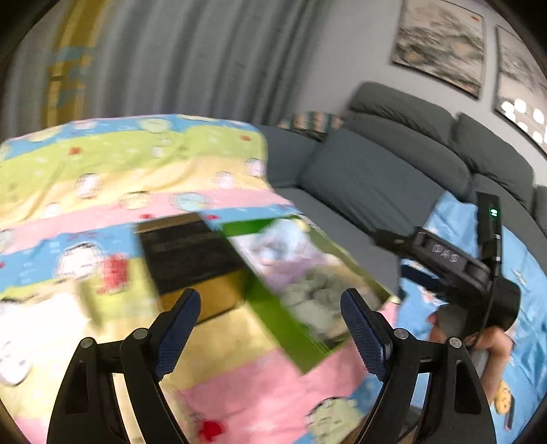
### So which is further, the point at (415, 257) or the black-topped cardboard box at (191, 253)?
The black-topped cardboard box at (191, 253), it's more distant.

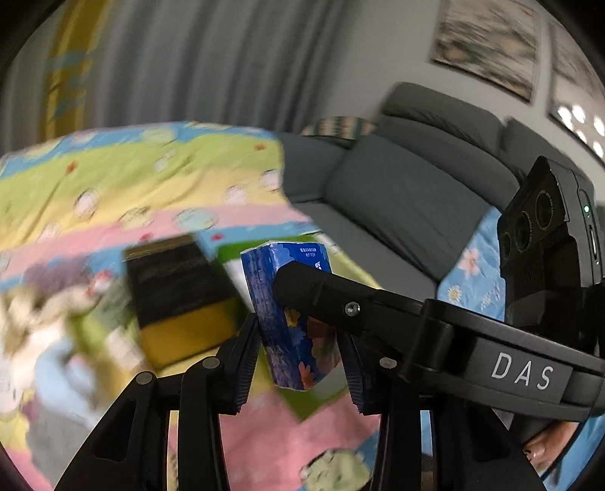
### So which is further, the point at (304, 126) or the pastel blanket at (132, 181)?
The point at (304, 126), it's more distant.

